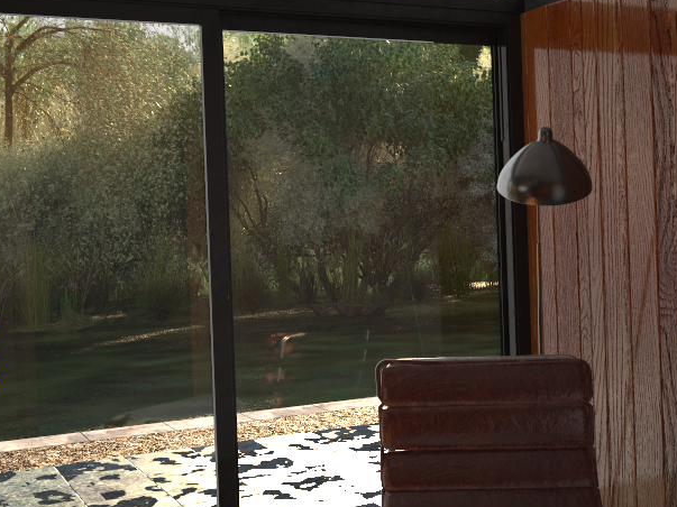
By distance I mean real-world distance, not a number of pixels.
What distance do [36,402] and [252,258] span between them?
2.47 feet

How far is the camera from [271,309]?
121 inches

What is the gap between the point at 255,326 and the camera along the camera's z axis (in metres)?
3.06

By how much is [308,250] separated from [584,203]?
0.88 meters

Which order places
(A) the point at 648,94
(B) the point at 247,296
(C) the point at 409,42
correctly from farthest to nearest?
(C) the point at 409,42
(B) the point at 247,296
(A) the point at 648,94

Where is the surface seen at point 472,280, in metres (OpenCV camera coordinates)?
(0.46, 0.09, 3.39)

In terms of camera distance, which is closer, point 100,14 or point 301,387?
point 100,14

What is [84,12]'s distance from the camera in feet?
9.13

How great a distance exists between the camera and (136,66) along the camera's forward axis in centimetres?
285

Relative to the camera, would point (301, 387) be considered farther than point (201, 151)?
Yes

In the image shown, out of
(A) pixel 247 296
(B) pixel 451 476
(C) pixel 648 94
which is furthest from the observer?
(A) pixel 247 296

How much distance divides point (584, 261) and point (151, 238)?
1349 millimetres

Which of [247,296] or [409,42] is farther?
[409,42]

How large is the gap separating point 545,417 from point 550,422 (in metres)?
0.02

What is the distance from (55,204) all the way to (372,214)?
101cm

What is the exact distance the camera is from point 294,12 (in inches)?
120

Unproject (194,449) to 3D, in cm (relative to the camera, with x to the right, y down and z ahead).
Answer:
(-42, 57, 294)

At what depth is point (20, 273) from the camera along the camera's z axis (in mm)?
2724

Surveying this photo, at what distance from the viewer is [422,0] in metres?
3.23

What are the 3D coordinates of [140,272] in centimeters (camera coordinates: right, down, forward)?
(-57, 5, 287)

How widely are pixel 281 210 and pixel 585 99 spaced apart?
101 centimetres

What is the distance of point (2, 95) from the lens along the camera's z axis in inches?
106

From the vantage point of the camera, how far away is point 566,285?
3.23 metres
